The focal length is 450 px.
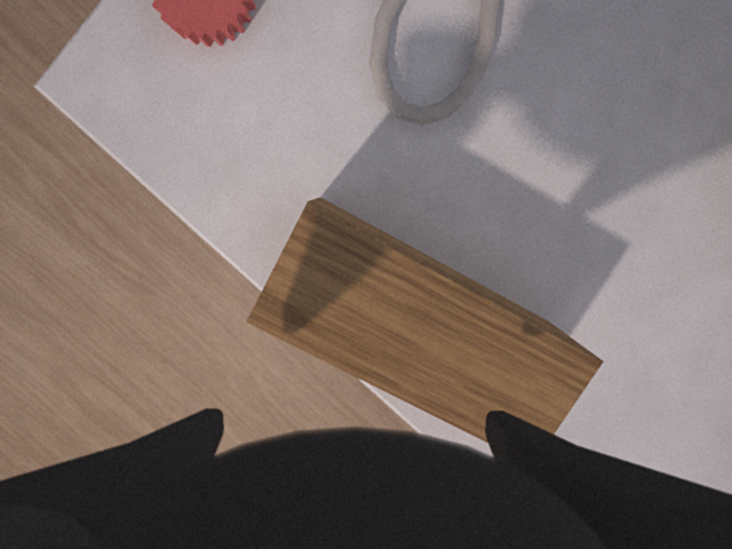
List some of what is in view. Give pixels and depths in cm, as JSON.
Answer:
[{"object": "block", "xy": [416, 326], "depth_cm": 13.9}]

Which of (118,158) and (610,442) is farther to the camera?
(610,442)

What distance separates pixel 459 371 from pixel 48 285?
120.8cm

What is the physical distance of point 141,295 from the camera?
1.070 metres

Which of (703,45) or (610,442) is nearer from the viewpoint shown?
(703,45)

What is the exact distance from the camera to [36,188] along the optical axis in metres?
1.016

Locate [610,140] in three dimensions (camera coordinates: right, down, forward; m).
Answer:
(0.094, -0.051, 0.171)

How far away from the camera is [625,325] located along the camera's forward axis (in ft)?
0.610

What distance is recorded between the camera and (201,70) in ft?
0.538

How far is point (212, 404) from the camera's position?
3.703 ft

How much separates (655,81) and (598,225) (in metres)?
0.056

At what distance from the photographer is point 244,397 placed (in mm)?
1126

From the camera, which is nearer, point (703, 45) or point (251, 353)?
point (703, 45)

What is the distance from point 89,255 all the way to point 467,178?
111.4 cm

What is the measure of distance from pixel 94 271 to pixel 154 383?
30.8cm

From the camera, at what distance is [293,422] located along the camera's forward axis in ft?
3.746

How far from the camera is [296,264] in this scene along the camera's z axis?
13.5 cm

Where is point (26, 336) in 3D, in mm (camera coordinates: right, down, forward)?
(-825, 152, 1086)
